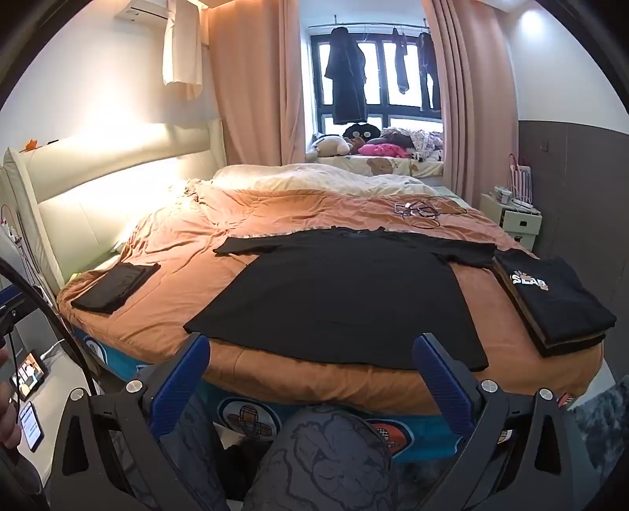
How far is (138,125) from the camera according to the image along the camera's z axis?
974mm

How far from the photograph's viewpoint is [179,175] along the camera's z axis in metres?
1.334

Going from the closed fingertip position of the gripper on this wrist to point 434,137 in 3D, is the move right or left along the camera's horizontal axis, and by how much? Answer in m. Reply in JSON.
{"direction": "right", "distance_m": 1.046}

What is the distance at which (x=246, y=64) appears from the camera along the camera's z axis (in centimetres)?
142.2

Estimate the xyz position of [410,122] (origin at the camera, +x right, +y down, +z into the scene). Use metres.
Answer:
(1.043, -1.495, 2.146)

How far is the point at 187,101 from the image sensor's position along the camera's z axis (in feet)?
4.419

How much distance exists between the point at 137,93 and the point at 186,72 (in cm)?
39.3

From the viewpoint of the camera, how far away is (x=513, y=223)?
1345 millimetres

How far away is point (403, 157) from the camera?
1820 mm

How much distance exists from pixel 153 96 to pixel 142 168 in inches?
20.77

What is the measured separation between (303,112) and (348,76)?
696 millimetres

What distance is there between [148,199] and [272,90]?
1.173 meters

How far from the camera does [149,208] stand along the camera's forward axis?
1.070m

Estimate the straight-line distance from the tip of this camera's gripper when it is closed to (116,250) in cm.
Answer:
111.3

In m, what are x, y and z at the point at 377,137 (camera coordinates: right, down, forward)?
(0.643, -1.233, 2.124)

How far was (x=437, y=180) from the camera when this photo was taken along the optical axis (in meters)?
1.758

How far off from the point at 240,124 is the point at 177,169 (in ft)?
2.250

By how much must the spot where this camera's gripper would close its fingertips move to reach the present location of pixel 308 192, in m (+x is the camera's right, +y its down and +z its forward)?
(-0.012, -0.423, 1.152)

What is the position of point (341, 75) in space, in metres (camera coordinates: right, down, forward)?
(0.271, -1.672, 1.717)

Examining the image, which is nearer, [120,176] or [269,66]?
[120,176]

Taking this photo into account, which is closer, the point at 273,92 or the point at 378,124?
the point at 273,92

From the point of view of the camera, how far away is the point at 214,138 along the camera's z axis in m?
1.682

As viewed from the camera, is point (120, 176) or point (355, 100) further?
point (355, 100)

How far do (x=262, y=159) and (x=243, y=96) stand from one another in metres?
0.550

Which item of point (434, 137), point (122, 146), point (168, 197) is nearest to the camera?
point (122, 146)

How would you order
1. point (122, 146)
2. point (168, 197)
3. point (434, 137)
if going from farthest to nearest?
point (434, 137) → point (168, 197) → point (122, 146)
